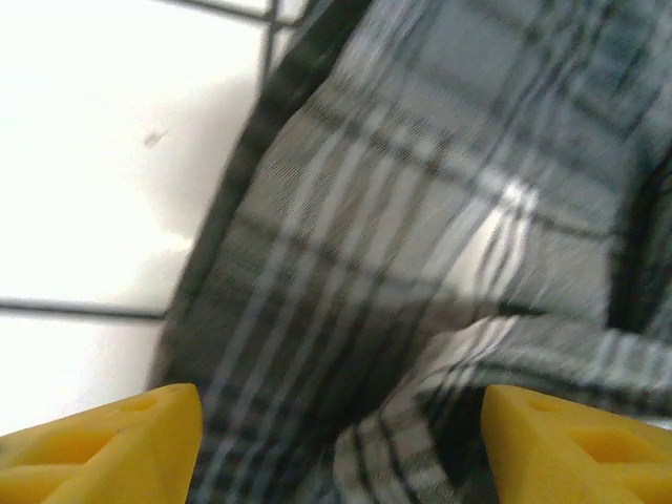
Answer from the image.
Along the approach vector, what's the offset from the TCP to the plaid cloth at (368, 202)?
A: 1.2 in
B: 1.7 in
A
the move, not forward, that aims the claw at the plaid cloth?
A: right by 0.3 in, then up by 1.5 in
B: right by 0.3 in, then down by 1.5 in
A
